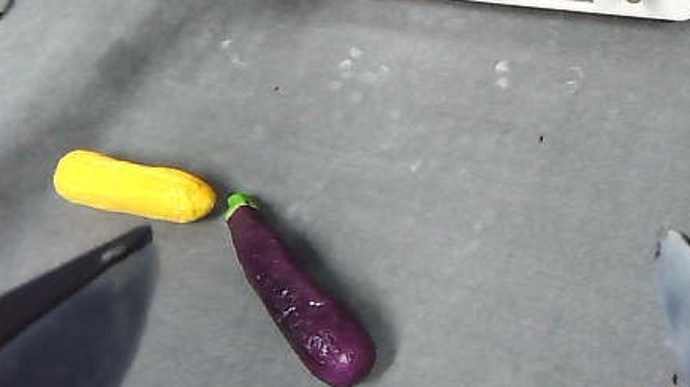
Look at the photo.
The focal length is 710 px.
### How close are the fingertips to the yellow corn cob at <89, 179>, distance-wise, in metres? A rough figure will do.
0.44m

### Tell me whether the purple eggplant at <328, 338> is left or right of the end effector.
left

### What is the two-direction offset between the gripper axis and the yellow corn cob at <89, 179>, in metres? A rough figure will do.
0.23m to the left, then 0.16m down

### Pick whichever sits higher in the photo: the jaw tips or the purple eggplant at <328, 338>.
the jaw tips

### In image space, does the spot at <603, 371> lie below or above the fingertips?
below

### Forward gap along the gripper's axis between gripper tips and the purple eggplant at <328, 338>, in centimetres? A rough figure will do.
21cm

